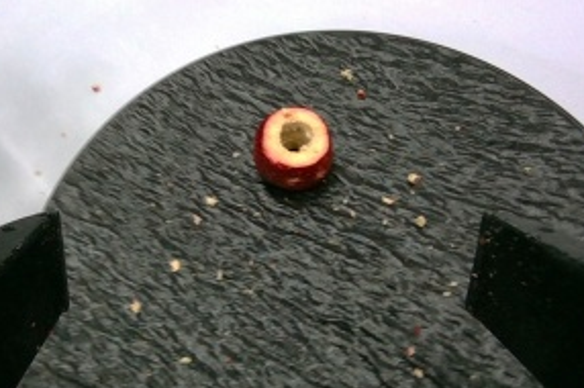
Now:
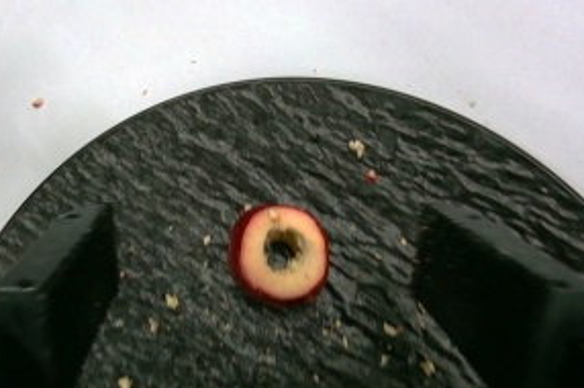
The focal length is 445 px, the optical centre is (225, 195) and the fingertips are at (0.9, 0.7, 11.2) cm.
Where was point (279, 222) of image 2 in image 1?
[290, 117]
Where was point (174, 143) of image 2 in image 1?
[203, 91]
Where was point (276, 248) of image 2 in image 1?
[290, 140]
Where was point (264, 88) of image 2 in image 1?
[271, 43]
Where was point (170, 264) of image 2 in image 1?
[206, 175]
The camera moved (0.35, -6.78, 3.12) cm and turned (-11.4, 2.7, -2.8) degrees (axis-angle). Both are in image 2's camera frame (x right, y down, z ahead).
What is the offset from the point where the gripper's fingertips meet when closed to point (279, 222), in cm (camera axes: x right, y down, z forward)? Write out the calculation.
Same point in image 1: (290, 117)
Lens distortion: small
With the camera's turn undone = (290, 117) rotated by (11.4, -2.7, 2.8) degrees = (278, 25)
Shift in y = 25 - 222 = -197 px
Pixels from centre = 25 - 195 = -170 px
Depth = (focal length × move down - pixels from centre × move ahead) / shift = (445 × (-6.78) - (-170) × 3.12) / (-197) = (-3017.1 - (-530.4)) / (-197) = -2486.7 / (-197) = 12.6 cm
Right of the camera = (x - centre x) × depth / focal length = (279 - 225) × 12.6 / 445 = 1.5 cm
Down from the camera = (y - centre y) × depth / focal length = (222 - 195) × 12.6 / 445 = 0.8 cm
From the fingertips = (right, down, depth) - fingertips = (1.5, 0.8, 12.6) - (0.9, 0.7, 11.2) = (0.6, 0.1, 1.4) cm
Would the fingertips close on that exact spot? maybe
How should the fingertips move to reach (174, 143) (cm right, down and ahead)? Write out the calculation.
Same point in image 1: (203, 91)
Lens distortion: small
With the camera's turn undone = (203, 91) rotated by (11.4, -2.7, 2.8) degrees = (187, -10)
Shift in y = -10 - 143 = -153 px
Pixels from centre = -10 - 195 = -205 px
Depth = (focal length × move down - pixels from centre × move ahead) / shift = (445 × (-6.78) - (-205) × 3.12) / (-153) = (-3017.1 - (-639.6)) / (-153) = -2377.5 / (-153) = 15.5 cm
Right of the camera = (x - centre x) × depth / focal length = (174 - 225) × 15.5 / 445 = -1.8 cm
Down from the camera = (y - centre y) × depth / focal length = (143 - 195) × 15.5 / 445 = -1.8 cm
From the fingertips = (right, down, depth) - fingertips = (-1.8, -1.8, 15.5) - (0.9, 0.7, 11.2) = (-2.7, -2.5, 4.3) cm
Would the fingertips close on that exact spot? no
